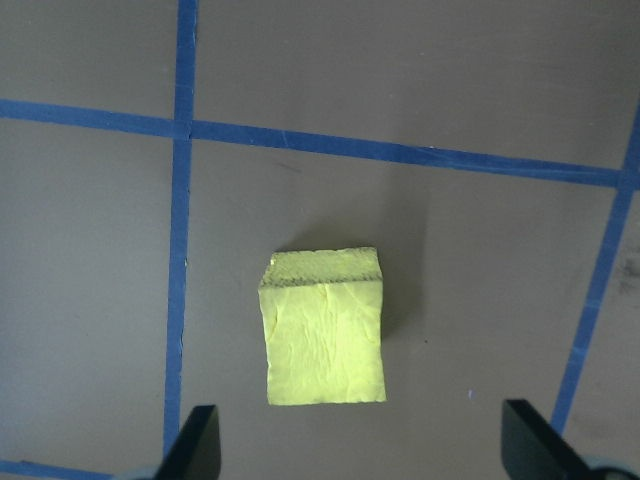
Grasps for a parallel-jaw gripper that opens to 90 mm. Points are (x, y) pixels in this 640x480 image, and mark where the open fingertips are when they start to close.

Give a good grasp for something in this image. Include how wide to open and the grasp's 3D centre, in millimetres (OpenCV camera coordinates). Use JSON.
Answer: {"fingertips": [[253, 323], [397, 314]], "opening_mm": 76, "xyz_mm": [0, 42, 244]}

